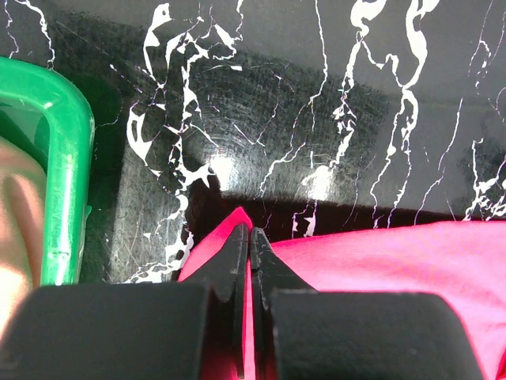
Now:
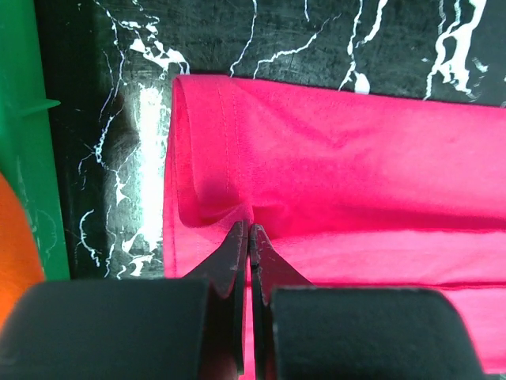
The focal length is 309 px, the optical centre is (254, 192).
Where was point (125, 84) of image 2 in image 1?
hidden
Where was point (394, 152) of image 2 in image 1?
hidden
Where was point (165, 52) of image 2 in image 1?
hidden
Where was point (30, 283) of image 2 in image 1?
moved
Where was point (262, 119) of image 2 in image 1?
hidden
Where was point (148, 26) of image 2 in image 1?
hidden
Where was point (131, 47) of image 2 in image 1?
hidden
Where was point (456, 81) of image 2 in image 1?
hidden
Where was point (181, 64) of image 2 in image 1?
hidden
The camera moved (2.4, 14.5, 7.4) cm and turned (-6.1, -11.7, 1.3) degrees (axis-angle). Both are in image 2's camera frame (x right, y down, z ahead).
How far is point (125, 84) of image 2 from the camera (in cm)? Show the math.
Same point in image 1: hidden, so can't triangulate
Depth by eye ≈ 15.5 cm
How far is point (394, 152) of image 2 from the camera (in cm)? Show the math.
Same point in image 1: hidden, so can't triangulate
Depth by eye ≈ 18.7 cm
